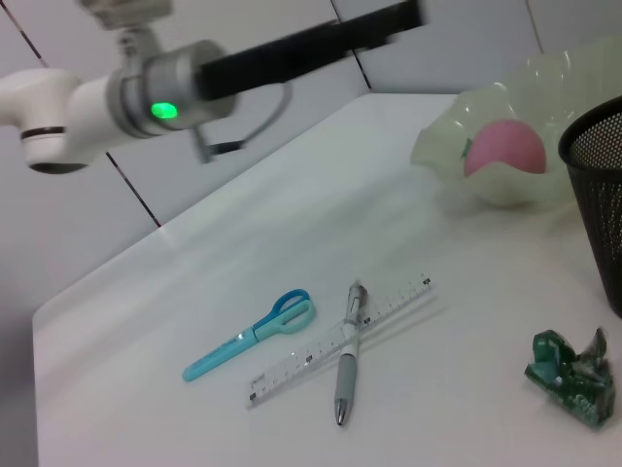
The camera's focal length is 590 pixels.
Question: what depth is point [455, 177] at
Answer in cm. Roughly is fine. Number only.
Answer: 48

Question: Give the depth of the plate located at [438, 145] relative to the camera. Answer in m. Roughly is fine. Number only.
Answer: 0.54

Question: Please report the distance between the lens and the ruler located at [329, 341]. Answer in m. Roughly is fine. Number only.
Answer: 0.42

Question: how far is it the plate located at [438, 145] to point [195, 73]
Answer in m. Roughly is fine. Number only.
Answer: 0.24

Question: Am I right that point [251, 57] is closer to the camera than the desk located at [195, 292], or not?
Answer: yes

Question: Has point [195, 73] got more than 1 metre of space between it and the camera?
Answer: no

